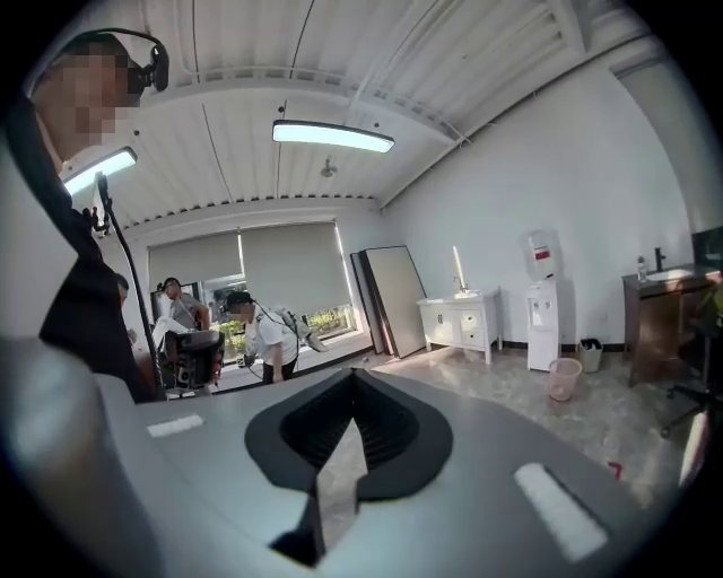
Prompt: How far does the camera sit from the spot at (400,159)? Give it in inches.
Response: 90.2 inches.

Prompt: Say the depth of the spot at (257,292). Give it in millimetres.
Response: 2645 millimetres.

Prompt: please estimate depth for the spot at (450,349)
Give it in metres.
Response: 2.365 metres.

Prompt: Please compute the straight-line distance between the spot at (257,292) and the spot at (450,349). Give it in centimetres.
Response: 324.0 centimetres.

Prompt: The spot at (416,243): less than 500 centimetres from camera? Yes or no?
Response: Yes.

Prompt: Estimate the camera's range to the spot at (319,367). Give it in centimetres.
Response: 268.0 centimetres.

